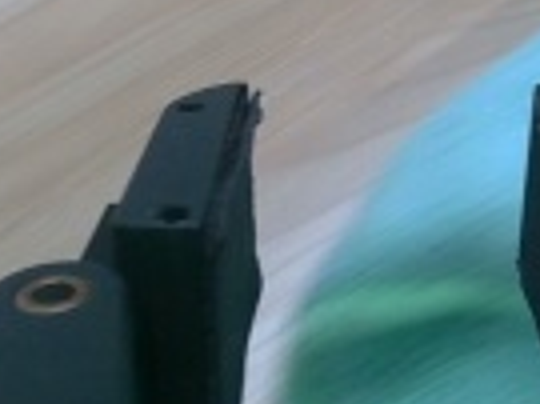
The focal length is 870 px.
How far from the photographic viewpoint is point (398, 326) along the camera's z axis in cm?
16.5

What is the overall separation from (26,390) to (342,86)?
138 mm

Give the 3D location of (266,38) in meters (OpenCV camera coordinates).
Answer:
(0.000, -0.038, 0.200)

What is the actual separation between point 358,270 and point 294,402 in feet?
0.093

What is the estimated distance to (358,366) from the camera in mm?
163

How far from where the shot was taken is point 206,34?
7.88 inches

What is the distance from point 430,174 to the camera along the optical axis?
17.4 centimetres

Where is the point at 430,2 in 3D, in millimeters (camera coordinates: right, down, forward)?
(39, -48, 207)

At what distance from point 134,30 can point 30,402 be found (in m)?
0.146

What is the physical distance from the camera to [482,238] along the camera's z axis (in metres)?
0.167

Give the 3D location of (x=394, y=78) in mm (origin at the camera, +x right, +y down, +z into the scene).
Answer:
(29, -28, 195)

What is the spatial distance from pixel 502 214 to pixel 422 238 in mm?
17

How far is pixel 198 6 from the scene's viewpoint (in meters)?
0.204

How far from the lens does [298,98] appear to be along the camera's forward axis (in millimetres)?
192

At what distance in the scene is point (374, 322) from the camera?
6.54 inches

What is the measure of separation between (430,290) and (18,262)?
0.080 metres

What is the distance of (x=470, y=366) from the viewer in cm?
16.3
